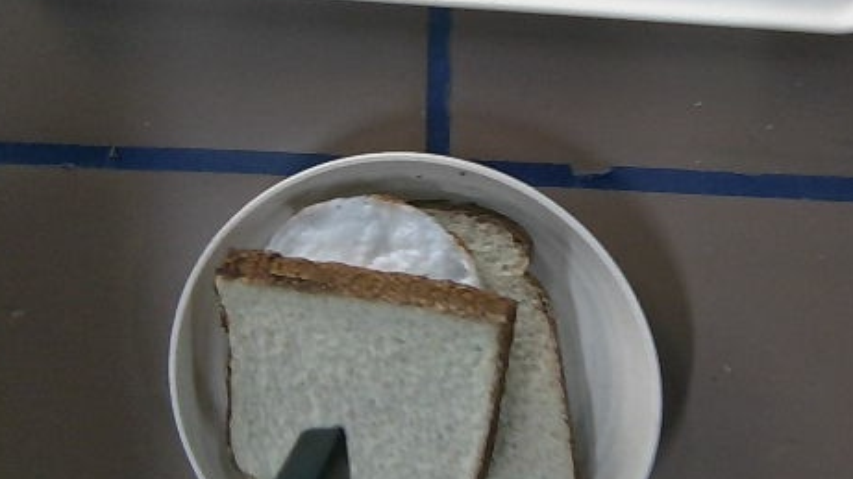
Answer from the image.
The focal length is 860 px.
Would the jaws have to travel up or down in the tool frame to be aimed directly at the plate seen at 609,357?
Down
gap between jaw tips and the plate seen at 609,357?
Around 183mm
